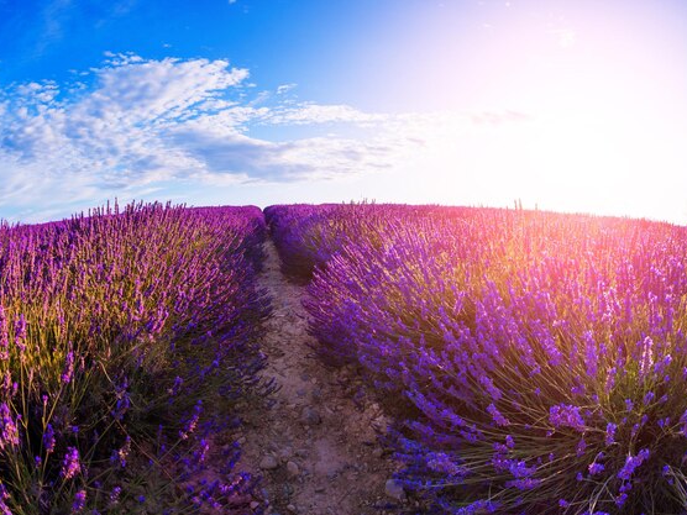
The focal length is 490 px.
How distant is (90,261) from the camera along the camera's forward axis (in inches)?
141

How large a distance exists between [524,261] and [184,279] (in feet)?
7.85

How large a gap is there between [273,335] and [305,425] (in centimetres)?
169

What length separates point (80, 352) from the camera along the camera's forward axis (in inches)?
94.1

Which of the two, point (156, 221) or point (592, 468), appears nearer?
point (592, 468)

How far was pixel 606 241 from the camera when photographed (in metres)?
4.29

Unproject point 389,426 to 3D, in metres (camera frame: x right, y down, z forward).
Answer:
(0.24, 0.89, 2.54)

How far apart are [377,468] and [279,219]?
36.9 ft

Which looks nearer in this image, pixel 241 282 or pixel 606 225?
pixel 241 282

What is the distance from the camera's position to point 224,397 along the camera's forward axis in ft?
9.21

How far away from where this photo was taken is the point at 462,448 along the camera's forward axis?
82.4 inches

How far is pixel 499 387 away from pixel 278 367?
2.06 m

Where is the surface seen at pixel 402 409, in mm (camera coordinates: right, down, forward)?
(333, 859, 2735)

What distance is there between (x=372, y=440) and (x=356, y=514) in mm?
555

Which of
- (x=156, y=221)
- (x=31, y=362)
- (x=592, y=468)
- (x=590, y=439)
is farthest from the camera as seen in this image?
(x=156, y=221)

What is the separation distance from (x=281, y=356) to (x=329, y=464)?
157 cm

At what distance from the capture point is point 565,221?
652cm

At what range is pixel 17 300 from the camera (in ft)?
8.07

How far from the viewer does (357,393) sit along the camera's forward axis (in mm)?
3176

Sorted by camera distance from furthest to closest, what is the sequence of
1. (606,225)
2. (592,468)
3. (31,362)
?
(606,225) > (31,362) > (592,468)

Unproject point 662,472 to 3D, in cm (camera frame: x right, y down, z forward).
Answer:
(106, 71, 158)

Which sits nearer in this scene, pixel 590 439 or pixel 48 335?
pixel 590 439

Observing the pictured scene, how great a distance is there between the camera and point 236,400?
9.91 feet
